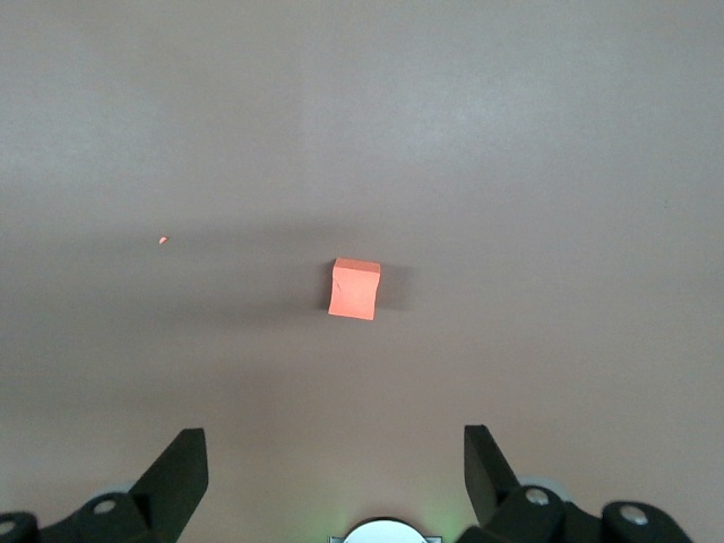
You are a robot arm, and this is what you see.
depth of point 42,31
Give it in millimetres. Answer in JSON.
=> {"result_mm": 539}
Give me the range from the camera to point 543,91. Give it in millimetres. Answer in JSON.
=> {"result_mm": 538}
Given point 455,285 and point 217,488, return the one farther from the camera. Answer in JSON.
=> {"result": "point 217,488"}
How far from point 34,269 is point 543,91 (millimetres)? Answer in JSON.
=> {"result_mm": 730}
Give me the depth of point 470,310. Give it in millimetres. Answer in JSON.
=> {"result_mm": 612}
